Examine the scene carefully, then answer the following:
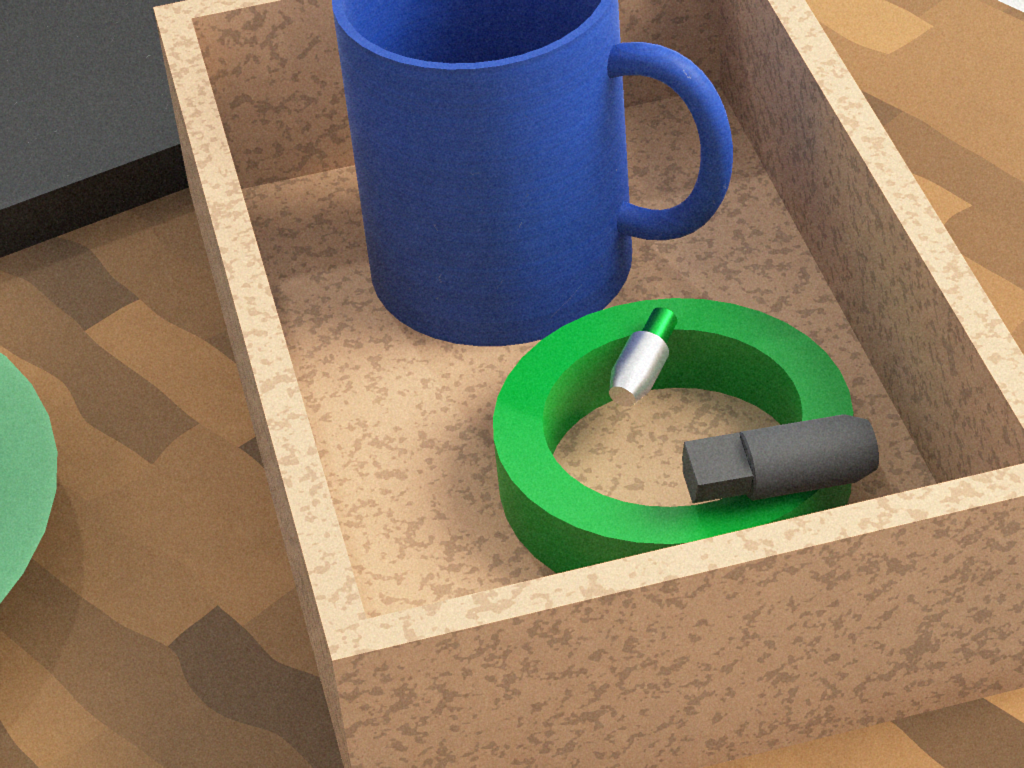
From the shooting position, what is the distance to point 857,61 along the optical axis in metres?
0.94

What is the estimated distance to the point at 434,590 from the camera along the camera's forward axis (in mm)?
759

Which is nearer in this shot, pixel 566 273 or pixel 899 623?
pixel 899 623

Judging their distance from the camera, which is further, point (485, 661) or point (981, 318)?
point (981, 318)

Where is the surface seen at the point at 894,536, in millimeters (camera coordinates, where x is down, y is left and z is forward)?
(39, -97, 666)

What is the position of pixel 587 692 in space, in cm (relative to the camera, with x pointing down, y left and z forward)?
(7.9, -1.9, 67.6)

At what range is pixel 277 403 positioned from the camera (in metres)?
0.71

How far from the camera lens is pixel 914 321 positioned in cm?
76.1

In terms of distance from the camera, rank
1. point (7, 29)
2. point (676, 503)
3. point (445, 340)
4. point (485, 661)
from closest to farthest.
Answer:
point (485, 661) → point (676, 503) → point (445, 340) → point (7, 29)

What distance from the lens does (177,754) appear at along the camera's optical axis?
72.4 cm

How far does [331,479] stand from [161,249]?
135 mm

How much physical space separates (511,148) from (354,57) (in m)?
0.05

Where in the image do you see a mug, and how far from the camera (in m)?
(507, 159), 0.787 m

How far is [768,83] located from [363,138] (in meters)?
0.14

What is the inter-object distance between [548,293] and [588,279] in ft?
0.05

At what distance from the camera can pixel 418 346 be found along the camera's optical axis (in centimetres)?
83.8

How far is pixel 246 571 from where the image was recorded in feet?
2.54

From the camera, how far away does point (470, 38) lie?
33.72 inches
